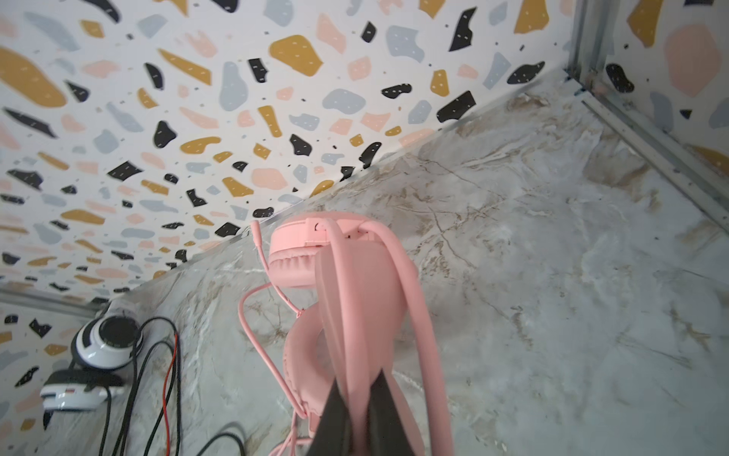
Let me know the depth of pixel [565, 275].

23.9 cm

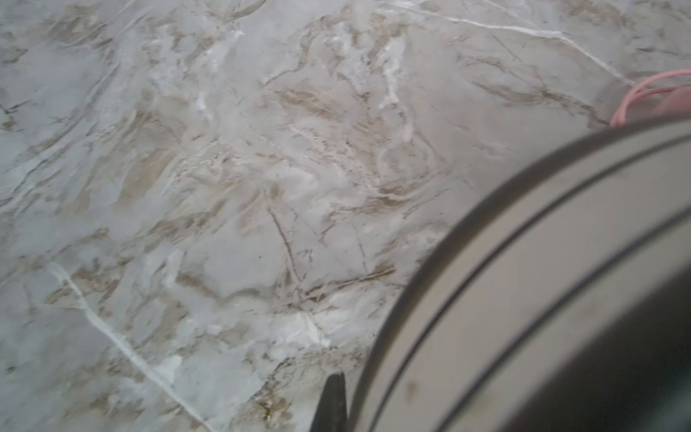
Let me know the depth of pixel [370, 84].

36.4 cm

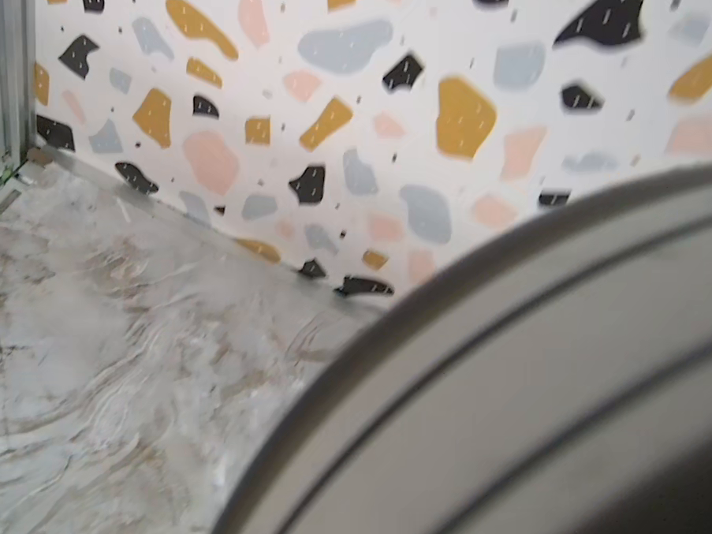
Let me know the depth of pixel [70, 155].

49.3 cm

